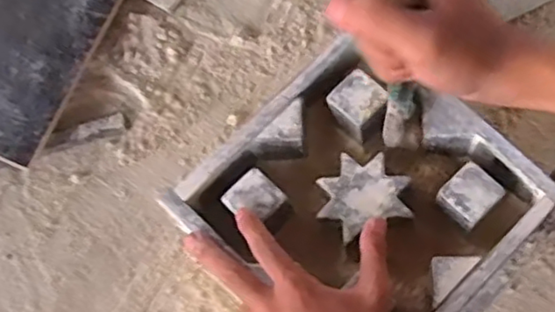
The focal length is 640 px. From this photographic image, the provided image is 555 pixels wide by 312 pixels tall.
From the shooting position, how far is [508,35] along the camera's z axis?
345 mm

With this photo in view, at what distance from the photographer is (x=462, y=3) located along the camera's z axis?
0.34 metres

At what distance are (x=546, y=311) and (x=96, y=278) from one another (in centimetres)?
43.7

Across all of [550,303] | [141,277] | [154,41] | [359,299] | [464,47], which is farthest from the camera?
[154,41]

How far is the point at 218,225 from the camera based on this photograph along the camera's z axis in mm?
534

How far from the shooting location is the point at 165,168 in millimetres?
683

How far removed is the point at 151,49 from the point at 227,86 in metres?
0.09

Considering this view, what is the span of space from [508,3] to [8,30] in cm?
50.8

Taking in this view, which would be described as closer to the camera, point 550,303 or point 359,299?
point 359,299

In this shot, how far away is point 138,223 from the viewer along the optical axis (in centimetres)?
67.0

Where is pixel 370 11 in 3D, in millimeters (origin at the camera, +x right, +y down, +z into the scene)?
(48, -73, 331)

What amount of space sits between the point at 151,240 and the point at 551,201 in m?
0.39

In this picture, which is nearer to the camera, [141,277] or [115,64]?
[141,277]

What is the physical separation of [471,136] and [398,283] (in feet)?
0.45

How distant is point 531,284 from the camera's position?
0.58 meters

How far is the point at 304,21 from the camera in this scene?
0.71 meters

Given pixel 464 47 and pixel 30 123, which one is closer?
pixel 464 47

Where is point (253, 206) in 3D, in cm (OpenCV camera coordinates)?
(-1.7, 4.0, 51.3)

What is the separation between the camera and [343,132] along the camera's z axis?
57.4 centimetres

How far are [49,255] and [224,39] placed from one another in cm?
28.3

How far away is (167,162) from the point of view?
0.68m

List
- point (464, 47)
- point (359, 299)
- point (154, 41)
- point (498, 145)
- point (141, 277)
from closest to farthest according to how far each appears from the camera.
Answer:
point (464, 47)
point (359, 299)
point (498, 145)
point (141, 277)
point (154, 41)

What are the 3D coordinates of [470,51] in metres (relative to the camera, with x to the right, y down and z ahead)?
(0.102, -0.056, 0.336)
